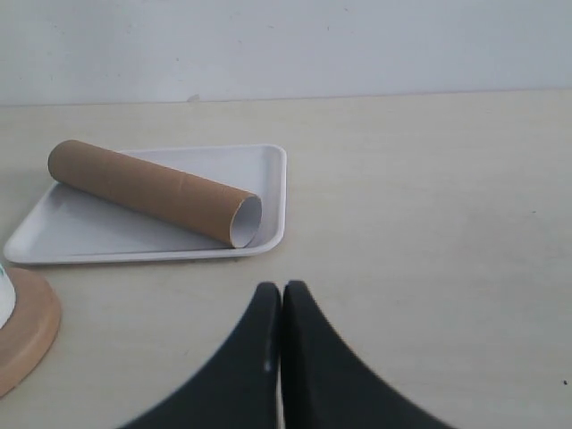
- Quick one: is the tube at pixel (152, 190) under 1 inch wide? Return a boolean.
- False
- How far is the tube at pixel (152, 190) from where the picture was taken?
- Approx. 16.3 inches.
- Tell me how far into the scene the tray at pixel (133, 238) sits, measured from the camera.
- Approx. 16.8 inches.
